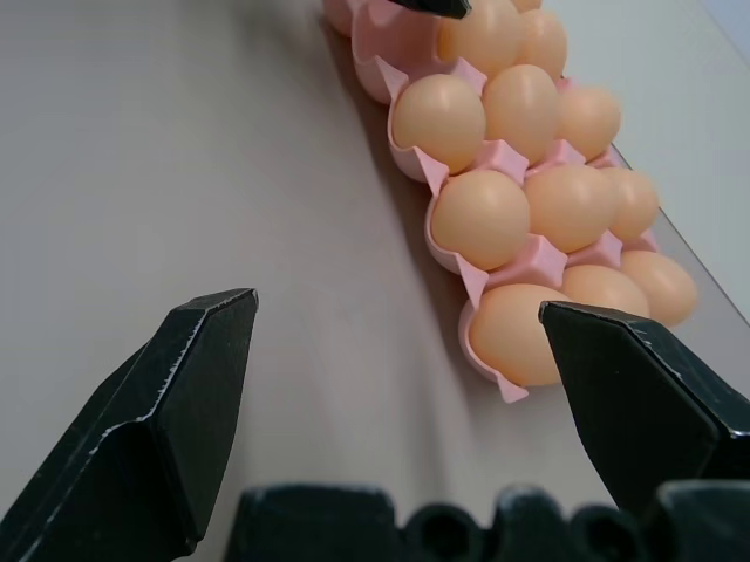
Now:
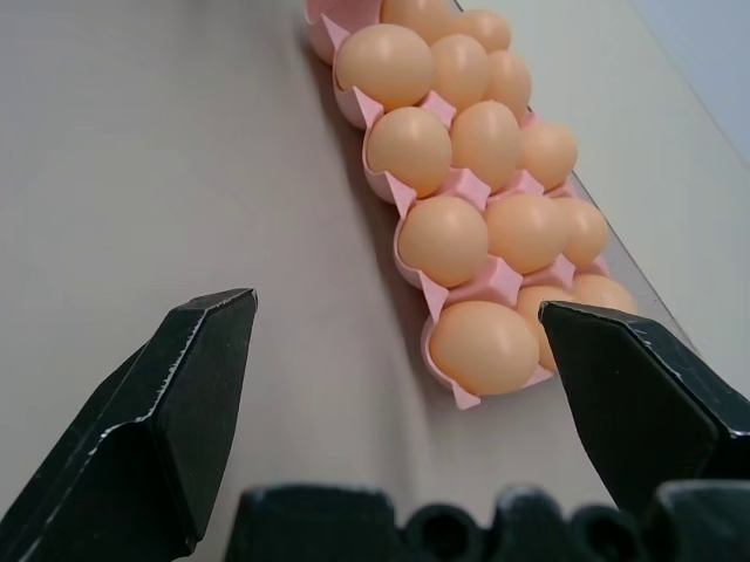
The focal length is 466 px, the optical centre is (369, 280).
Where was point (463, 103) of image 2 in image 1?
[494, 69]
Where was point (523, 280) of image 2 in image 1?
[567, 259]
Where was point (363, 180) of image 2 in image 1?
[390, 159]
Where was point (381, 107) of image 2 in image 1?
[406, 76]
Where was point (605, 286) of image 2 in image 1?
[655, 263]
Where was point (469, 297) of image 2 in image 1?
[510, 280]
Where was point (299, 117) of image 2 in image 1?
[317, 94]
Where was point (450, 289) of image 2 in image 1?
[490, 272]
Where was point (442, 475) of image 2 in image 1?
[487, 473]
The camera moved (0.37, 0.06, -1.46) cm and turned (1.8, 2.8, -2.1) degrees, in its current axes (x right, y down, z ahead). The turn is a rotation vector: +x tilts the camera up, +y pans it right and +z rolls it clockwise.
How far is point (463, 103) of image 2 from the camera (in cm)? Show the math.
Same point in image 1: (494, 69)
Lens distortion: small
Corrected for the turn = (494, 69) rotated by (-1.8, -2.8, 2.1) degrees = (476, 93)
Disparity in x = 476 − 463 = 13 px
Pixels from centre = 476 − 369 = 107 px
Depth = (focal length × move right − pixels from centre × move ahead) / disparity = (466 × 0.37 − 107 × (-1.46)) / 13 = (172.42 − (-156.22)) / 13 = 328.64 / 13 = 25.3 cm
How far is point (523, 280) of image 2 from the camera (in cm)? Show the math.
Same point in image 1: (567, 259)
Lens distortion: small
Corrected for the turn = (567, 259) rotated by (-1.8, -2.8, 2.1) degrees = (541, 281)
Disparity in x = 541 − 523 = 18 px
Pixels from centre = 541 − 369 = 172 px
Depth = (focal length × move right − pixels from centre × move ahead) / disparity = (466 × 0.37 − 172 × (-1.46)) / 18 = (172.42 − (-251.12)) / 18 = 423.54 / 18 = 23.5 cm
